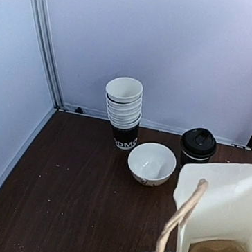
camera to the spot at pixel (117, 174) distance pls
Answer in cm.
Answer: 60.9 centimeters
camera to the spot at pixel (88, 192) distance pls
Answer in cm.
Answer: 56.9 centimeters
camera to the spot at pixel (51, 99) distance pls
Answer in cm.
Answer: 82.3 centimeters
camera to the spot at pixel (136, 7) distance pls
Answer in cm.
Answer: 55.7 centimeters
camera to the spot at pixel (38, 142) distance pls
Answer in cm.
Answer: 70.4 centimeters
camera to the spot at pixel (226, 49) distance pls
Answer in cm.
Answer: 55.0 centimeters
